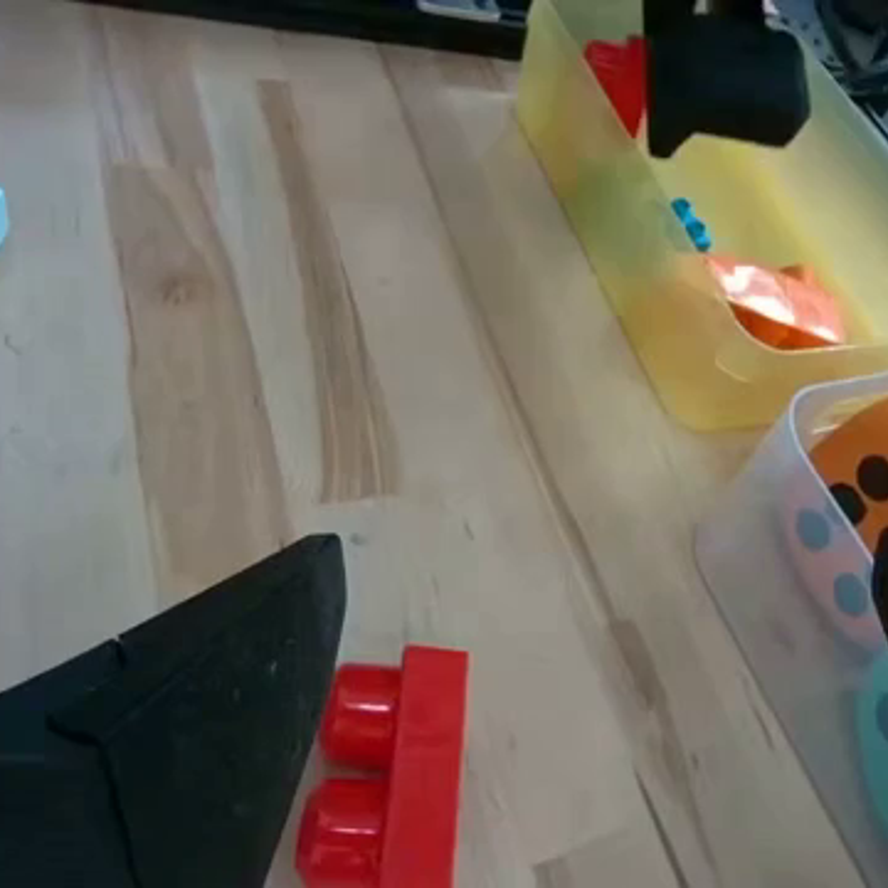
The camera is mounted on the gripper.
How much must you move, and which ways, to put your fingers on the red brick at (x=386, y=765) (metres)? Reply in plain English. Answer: Should be 0.057m to the left, 0.104m down and 0.076m forward.
